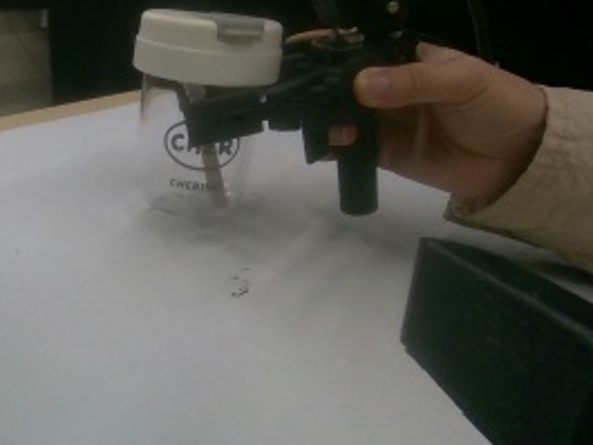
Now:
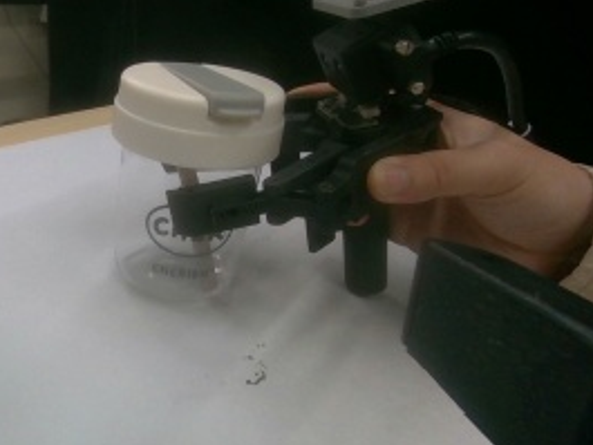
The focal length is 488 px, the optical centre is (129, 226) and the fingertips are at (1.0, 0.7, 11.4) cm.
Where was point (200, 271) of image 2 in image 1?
[211, 185]
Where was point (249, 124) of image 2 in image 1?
[252, 44]
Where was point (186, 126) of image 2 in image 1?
[199, 46]
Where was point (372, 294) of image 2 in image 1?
[365, 213]
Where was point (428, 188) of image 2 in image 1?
[405, 93]
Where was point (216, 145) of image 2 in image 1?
[224, 63]
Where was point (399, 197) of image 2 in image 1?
[380, 101]
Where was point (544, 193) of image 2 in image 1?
[504, 98]
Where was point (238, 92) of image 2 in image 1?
[242, 19]
